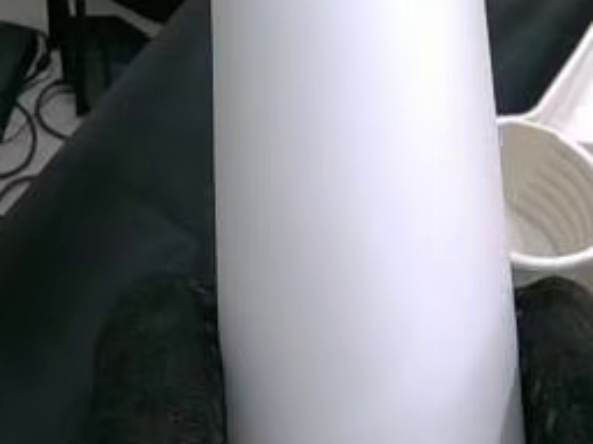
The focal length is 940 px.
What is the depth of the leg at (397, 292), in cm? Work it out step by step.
Physical size ≈ 2.6 cm
Edges: (218, 298), (509, 289)
Size in the image = √((509 − 218)² + (298 − 289)²) = 291 px
Distance from the camera = focal length × physical size ÷ size in the image = 940 × 2.6 ÷ 291 = 8.4 cm
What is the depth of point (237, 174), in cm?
8.7
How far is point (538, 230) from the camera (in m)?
0.247
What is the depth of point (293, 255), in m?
0.081
